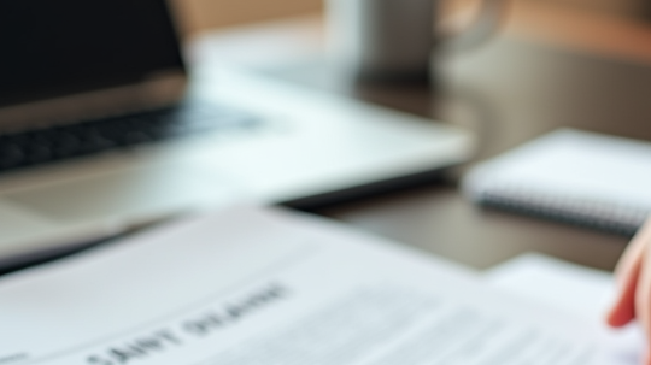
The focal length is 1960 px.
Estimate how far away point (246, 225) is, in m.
0.78
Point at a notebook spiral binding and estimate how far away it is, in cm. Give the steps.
Pixel: (562, 207)
Opposite edges: (465, 188), (643, 223)
Size in pixels = √((643 − 465)² + (223 − 188)²) = 181 px
True size ≈ 7.6 cm
Distance from the camera = focal length × true size ÷ size in pixels = 1960 × 7.6 ÷ 181 = 82.3 cm
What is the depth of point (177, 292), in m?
0.72
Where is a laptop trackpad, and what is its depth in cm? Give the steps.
Pixel: (127, 192)
Opposite edges: (4, 199), (233, 184)
Size in pixels = √((233 − 4)² + (199 − 184)²) = 229 px
True size ≈ 9.3 cm
Distance from the camera = focal length × true size ÷ size in pixels = 1960 × 9.3 ÷ 229 = 79.6 cm
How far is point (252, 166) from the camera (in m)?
0.84
